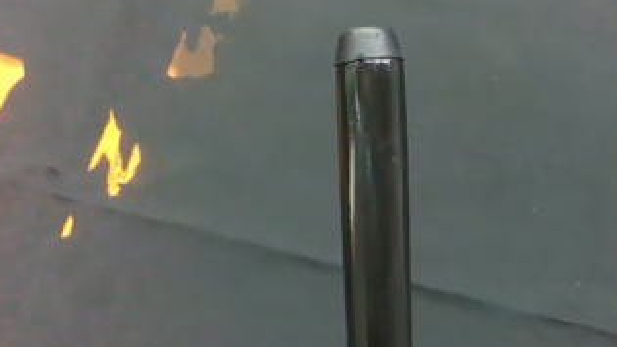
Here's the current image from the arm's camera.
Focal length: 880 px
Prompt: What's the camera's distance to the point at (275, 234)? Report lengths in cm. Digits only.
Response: 36.4

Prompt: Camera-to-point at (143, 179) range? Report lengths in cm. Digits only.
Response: 36.8

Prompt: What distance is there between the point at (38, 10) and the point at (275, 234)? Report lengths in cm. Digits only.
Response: 13.4

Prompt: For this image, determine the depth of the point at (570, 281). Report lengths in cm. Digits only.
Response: 36.1

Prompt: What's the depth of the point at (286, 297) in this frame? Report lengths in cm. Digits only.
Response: 36.0

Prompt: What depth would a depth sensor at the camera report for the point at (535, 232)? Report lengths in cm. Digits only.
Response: 36.5

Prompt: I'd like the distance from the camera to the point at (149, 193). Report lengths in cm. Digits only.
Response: 36.7

